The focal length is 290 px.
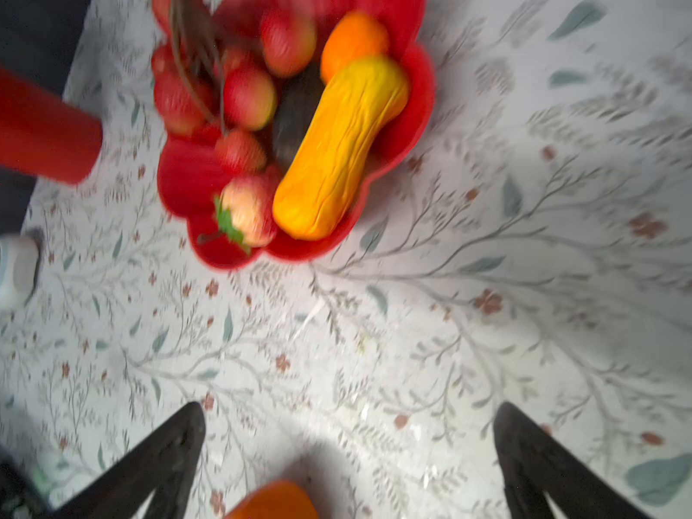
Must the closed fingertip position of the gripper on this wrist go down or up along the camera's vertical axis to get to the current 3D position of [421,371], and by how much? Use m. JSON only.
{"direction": "down", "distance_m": 0.022}

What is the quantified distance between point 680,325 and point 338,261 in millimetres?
200

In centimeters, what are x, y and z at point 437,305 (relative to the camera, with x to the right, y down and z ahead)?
(6.2, 2.9, 19.7)

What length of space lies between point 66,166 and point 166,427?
485 millimetres

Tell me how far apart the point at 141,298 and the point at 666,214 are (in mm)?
443

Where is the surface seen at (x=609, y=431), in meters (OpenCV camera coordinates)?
(0.139, 0.085, 0.152)

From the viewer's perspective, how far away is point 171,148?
0.269m

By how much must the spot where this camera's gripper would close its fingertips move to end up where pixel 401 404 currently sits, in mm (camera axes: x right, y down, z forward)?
(37, 43, 103)

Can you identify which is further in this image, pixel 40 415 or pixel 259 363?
pixel 40 415

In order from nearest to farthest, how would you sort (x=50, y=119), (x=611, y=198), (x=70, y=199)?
(x=611, y=198) → (x=50, y=119) → (x=70, y=199)

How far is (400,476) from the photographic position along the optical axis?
0.192 meters

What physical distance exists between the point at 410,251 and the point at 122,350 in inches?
13.14

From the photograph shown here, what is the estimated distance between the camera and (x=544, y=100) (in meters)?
0.187

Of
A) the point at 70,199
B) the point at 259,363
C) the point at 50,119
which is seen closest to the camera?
the point at 259,363

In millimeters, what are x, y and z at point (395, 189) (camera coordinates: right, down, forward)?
(38, -50, 222)

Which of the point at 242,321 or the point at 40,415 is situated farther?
the point at 40,415

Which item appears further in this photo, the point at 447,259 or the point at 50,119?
the point at 50,119

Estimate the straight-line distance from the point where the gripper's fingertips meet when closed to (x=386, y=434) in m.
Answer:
0.125

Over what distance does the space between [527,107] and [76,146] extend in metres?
0.530

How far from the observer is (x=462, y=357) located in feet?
0.613

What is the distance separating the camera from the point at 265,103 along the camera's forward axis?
200 millimetres

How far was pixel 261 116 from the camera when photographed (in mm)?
203

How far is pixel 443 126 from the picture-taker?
21.3 centimetres

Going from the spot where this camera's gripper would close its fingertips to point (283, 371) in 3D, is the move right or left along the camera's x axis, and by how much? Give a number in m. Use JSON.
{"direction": "left", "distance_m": 0.051}

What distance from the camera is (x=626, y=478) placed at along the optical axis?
0.147 m

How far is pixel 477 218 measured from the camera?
194mm

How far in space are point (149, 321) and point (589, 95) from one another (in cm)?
42.0
